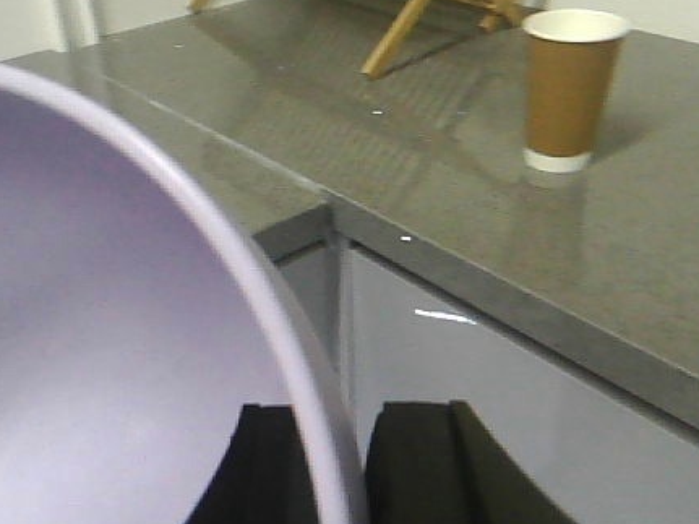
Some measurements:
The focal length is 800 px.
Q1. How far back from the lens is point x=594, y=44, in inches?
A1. 27.6in

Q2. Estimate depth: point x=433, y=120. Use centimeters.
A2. 85.9cm

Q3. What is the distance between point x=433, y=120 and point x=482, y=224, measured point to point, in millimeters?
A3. 219mm

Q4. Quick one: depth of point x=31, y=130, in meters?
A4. 0.119m

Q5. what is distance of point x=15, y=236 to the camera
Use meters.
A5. 0.142m

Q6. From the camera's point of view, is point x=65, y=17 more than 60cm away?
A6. yep

